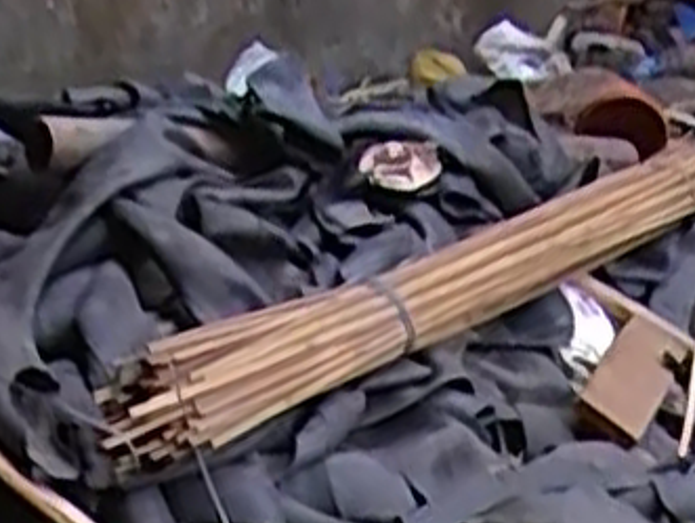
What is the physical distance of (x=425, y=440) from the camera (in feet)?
4.701

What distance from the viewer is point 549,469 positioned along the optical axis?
1485 mm

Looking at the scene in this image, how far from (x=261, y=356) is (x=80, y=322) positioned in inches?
8.47

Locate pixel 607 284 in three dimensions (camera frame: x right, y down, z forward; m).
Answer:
(0.356, 0.032, 1.836)

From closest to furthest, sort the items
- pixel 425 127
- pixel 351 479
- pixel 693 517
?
pixel 351 479 < pixel 693 517 < pixel 425 127

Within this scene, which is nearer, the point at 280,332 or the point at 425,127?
the point at 280,332

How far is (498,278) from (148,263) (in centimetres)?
41.4

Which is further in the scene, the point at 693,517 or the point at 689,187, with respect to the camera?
the point at 689,187

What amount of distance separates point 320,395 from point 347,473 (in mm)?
89

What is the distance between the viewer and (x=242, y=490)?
1260 millimetres

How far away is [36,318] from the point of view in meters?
1.476

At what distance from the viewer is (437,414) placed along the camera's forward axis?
4.777ft

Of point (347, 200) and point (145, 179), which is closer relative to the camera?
point (145, 179)

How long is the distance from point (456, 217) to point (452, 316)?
28.3 centimetres

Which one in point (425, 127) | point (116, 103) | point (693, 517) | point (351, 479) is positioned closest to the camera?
point (351, 479)

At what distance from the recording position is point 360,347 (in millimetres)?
1437

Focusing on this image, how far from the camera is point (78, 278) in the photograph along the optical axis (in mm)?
1514

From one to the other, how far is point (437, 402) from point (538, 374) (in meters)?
0.224

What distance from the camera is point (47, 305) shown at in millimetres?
1491

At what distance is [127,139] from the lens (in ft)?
5.325

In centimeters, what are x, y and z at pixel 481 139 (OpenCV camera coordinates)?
(18.3, -16.5, 183.5)

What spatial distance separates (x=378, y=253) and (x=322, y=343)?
29.7 cm

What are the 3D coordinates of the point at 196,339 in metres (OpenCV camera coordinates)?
(-0.144, 0.074, 1.301)
